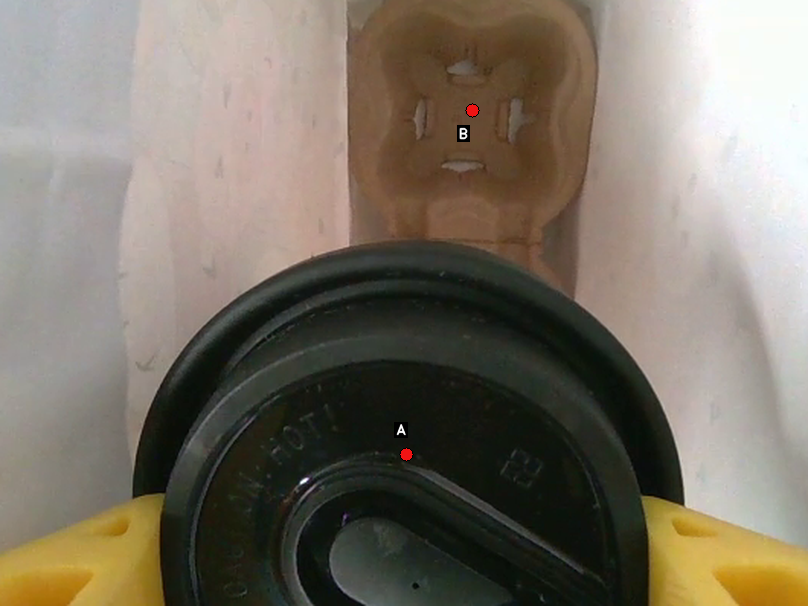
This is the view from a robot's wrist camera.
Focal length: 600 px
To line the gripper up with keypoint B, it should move 4 cm to the right and 3 cm up.
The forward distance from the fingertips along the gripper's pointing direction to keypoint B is 24 cm.
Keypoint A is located 2 cm from the end effector's fingertips.
